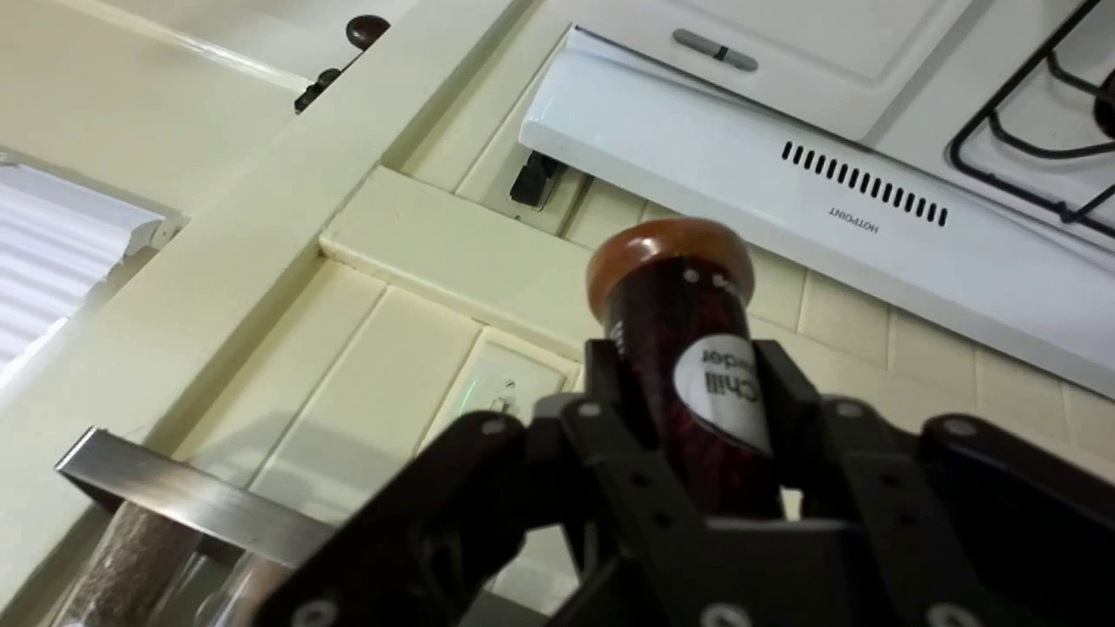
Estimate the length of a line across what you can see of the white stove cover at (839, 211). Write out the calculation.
Actual size ≈ 11.4 cm
Edges: (815, 268), (865, 153)
Size in pixels = √((865 - 815)² + (268 - 153)²) = 125 px
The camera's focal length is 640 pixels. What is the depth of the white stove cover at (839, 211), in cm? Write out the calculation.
Depth = focal length · actual size / size in pixels = 640 · 11.4 / 125 = 58.4 cm
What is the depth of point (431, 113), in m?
0.628
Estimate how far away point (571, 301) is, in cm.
52.6
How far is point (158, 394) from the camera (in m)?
0.411
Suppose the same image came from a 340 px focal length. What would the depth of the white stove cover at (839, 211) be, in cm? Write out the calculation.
Depth = focal length · actual size / size in pixels = 340 · 11.4 / 125 = 31.0 cm
